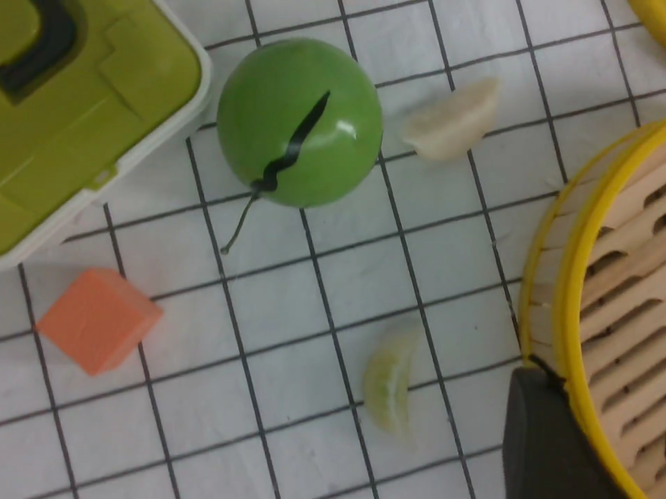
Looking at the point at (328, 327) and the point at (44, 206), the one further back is the point at (328, 327).
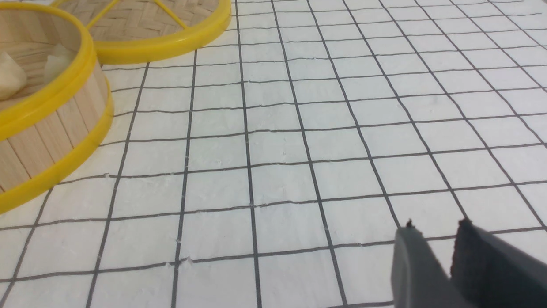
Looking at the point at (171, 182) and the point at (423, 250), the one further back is the point at (171, 182).
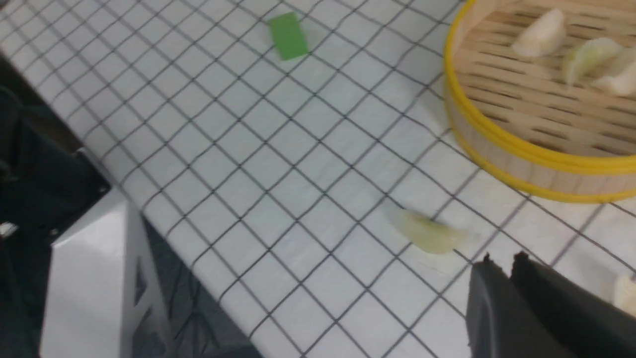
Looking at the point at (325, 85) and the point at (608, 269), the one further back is the point at (325, 85).
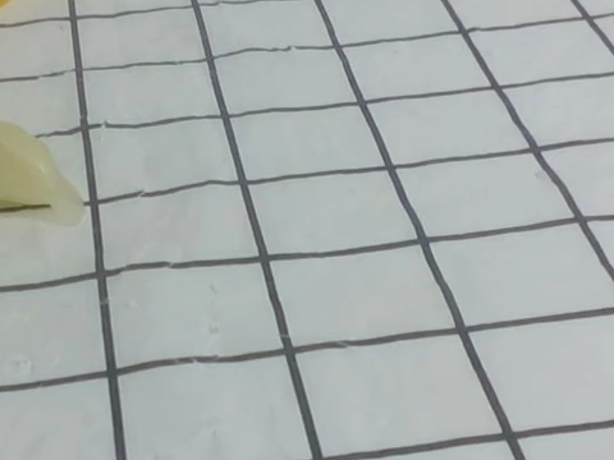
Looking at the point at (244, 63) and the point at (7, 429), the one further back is the point at (244, 63).
